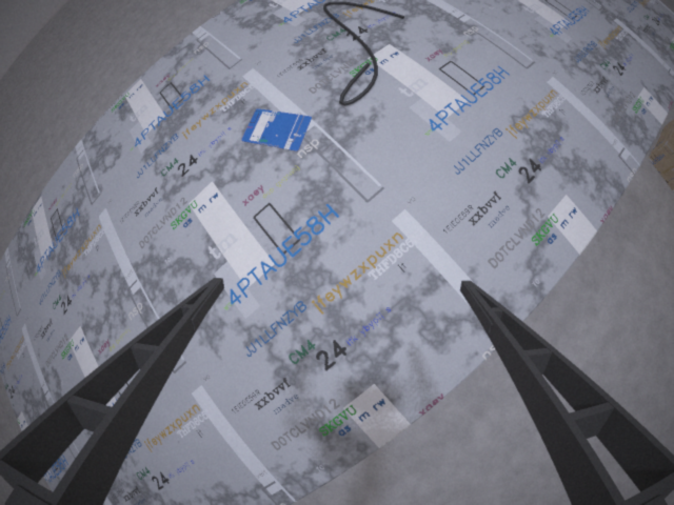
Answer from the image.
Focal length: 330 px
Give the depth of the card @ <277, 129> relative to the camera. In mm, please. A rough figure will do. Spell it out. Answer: four hundred ten millimetres
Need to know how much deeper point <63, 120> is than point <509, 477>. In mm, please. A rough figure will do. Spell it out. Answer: six hundred ninety-six millimetres
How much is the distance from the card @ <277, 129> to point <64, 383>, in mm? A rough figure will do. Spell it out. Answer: five hundred forty millimetres
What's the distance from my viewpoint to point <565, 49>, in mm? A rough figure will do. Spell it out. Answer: three hundred seventy-four millimetres
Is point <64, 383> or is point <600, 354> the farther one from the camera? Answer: point <600, 354>
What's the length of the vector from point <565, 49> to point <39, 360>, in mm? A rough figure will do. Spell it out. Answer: one thousand fifty-seven millimetres
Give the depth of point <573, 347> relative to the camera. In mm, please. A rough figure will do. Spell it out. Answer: eight hundred eighty-one millimetres
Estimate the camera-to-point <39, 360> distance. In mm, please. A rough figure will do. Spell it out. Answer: four hundred fourteen millimetres
